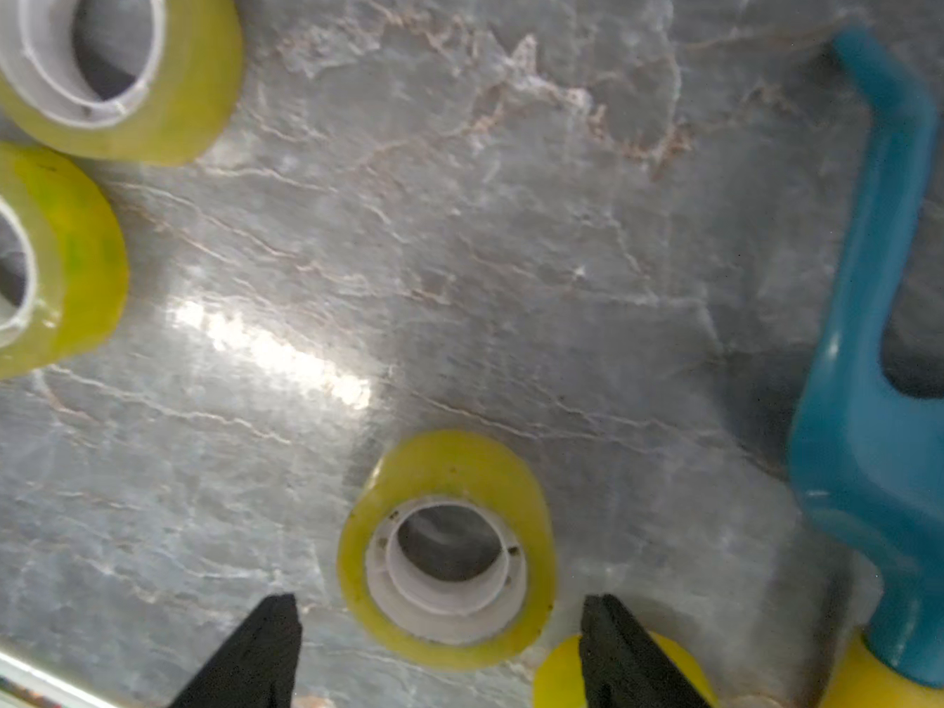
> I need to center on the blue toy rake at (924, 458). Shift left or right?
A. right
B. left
A.
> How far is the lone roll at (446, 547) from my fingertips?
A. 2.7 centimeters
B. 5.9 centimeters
A.
